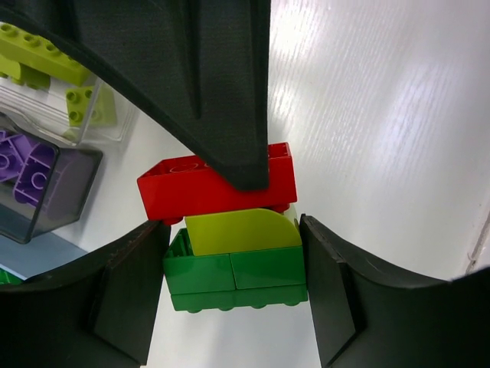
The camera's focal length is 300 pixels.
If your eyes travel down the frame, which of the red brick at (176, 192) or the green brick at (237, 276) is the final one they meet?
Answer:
the green brick
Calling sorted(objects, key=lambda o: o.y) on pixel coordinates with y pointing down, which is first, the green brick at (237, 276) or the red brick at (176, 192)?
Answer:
the red brick
